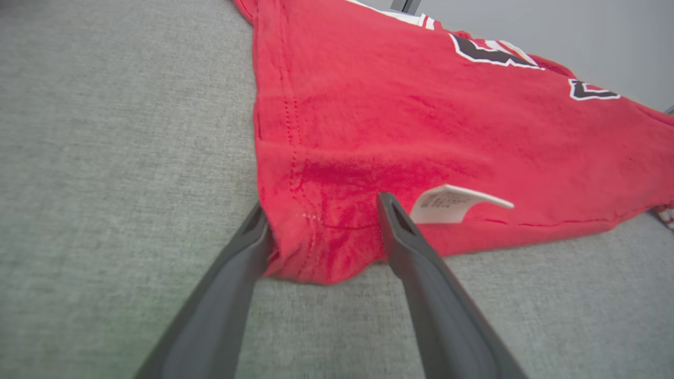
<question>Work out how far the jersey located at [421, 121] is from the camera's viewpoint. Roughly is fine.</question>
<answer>15 cm</answer>
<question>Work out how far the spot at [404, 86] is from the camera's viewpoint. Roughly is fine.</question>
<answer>15 cm</answer>
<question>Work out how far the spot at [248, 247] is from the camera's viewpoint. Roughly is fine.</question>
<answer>8 cm</answer>
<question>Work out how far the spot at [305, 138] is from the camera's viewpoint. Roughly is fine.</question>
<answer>12 cm</answer>
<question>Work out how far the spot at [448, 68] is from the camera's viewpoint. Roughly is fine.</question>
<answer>18 cm</answer>
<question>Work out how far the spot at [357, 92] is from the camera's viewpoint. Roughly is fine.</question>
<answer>14 cm</answer>
